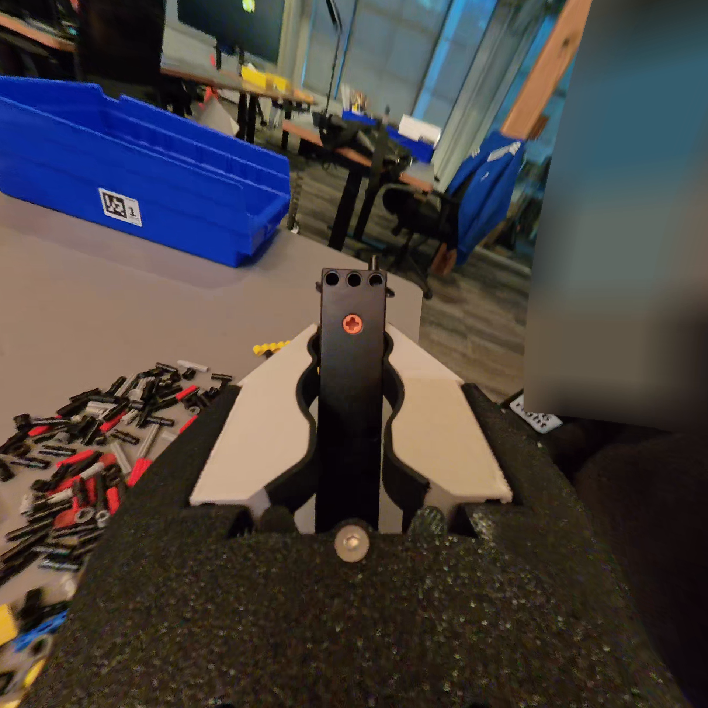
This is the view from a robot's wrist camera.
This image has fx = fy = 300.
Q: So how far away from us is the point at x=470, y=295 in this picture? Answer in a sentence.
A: The z-distance from the camera to the point at x=470, y=295 is 2.68 m.
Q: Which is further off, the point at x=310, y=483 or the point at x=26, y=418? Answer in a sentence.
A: Between the point at x=310, y=483 and the point at x=26, y=418, the more distant from the lens is the point at x=26, y=418.
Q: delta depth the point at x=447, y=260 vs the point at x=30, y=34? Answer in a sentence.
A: Along the optical axis, the point at x=447, y=260 is offset behind the point at x=30, y=34 by 1.32 m.
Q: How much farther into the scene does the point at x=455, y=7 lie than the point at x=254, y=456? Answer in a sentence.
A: How much farther the point at x=455, y=7 is than the point at x=254, y=456 from the camera: 4.67 m.
